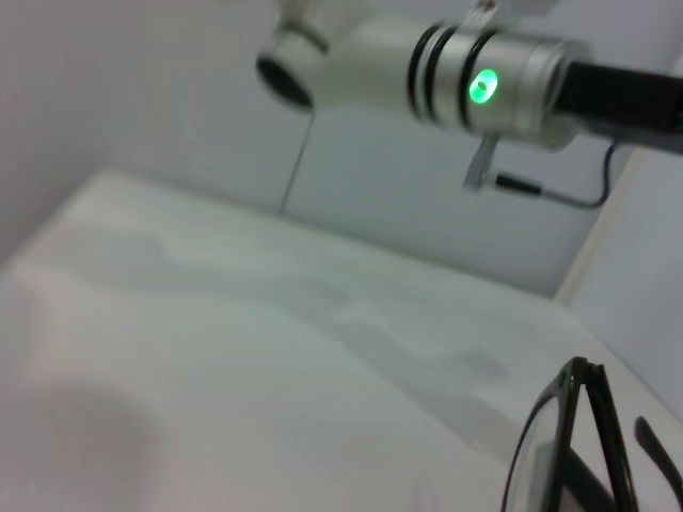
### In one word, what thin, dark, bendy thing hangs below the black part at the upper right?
Cable

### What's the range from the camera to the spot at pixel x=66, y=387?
30.8 centimetres

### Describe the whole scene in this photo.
A silvery robot arm with black rings and a glowing green light reaches over a pale, empty surface. Soft shadows fall across the surface, and plain light-coloured walls stand behind it. Part of a black-framed object shows at the edge of the view.

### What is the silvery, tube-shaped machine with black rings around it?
A robot arm

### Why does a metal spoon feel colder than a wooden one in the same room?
Metal conducts heat away from your hand faster than wood does.

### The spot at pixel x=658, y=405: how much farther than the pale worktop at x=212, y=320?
13.0 centimetres

